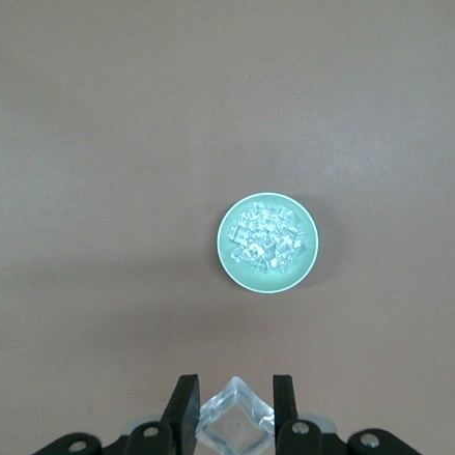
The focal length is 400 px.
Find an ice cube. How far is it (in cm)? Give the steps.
Position in the image: (234, 425)
Opposite edges: (209, 400), (263, 451)
Span in pixels = √((263 - 209)² + (451 - 400)²) = 74 px
Actual span ≈ 3.4 cm
Depth = focal length · actual span / span in pixels = 400 · 3.4 / 74 = 18.4 cm
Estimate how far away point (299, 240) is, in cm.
56.1
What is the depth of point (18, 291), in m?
0.614
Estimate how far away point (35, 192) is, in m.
0.592
